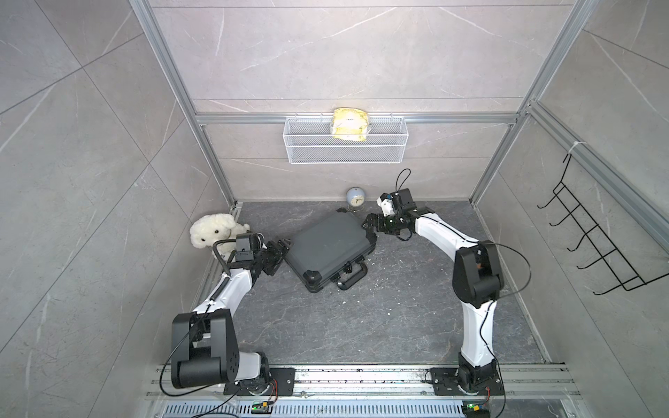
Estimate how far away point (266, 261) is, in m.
0.768
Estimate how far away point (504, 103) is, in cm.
91.6
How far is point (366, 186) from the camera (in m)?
1.205
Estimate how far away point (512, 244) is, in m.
0.987
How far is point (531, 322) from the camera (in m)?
0.917
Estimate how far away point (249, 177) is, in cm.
117.7
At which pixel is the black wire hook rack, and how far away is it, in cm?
(565, 214), 75.4 cm
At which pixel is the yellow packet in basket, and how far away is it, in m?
(349, 124), 0.877 m
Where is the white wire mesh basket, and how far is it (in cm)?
(304, 142), 90.6 cm
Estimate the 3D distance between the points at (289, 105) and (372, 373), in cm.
93.8
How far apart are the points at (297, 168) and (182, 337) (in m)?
0.822
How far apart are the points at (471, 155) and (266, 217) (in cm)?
94.3
